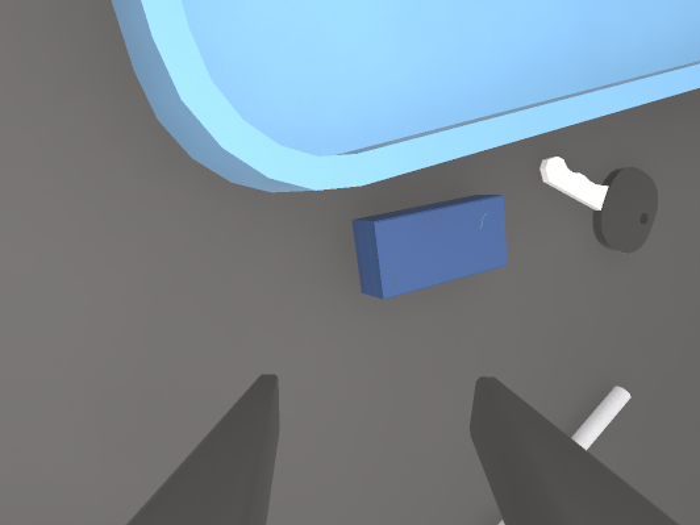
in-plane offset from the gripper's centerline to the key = right by 80 millimeters / up by 24 millimeters
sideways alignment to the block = right by 15 millimeters
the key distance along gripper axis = 78 millimeters
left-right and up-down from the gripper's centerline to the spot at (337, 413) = left by 7 millimeters / down by 21 millimeters
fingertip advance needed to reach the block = 35 millimeters
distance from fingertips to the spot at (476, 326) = 63 millimeters
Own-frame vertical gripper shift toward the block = up
